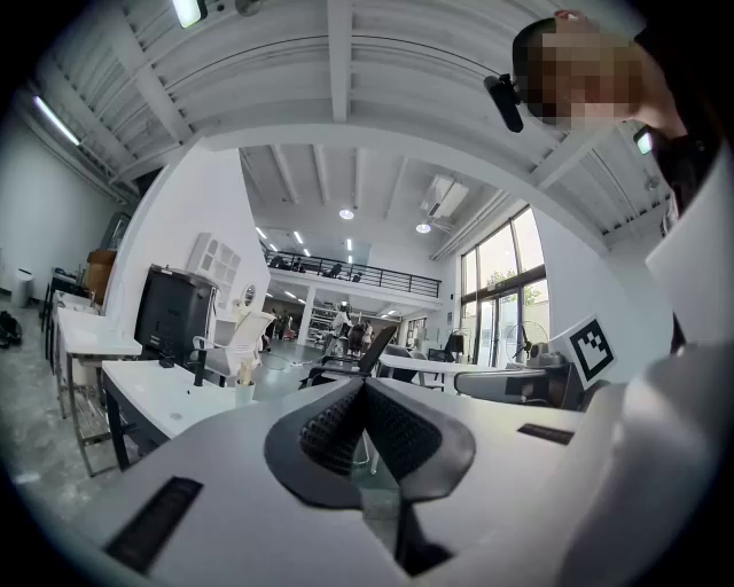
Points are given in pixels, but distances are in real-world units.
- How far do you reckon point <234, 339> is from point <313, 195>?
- 22.6 feet
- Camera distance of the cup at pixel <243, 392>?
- 1.8 feet
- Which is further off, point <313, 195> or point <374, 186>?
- point <313, 195>
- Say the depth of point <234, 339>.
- 3.5 feet
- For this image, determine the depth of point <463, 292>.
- 18.3 feet
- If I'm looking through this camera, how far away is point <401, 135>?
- 3.4 feet
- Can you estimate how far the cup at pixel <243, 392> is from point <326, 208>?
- 24.4 feet
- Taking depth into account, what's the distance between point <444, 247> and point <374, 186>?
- 10.9 feet
